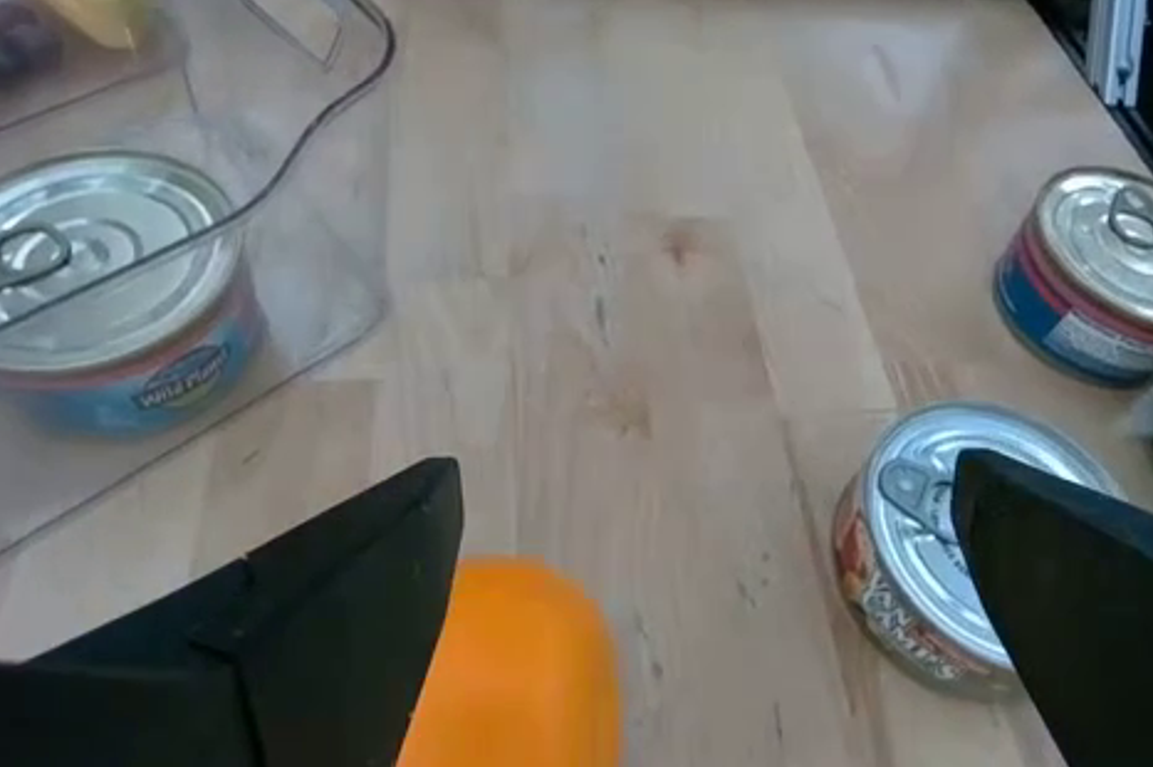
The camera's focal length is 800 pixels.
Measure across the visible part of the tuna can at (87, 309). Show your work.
Actual size ≈ 8.7 cm
Edges: (47, 161), (121, 433)
Size in the image = √((121 − 47)² + (433 − 161)²) = 282 px
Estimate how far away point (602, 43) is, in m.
0.407
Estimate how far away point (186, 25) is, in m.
0.365
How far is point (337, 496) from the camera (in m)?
0.246
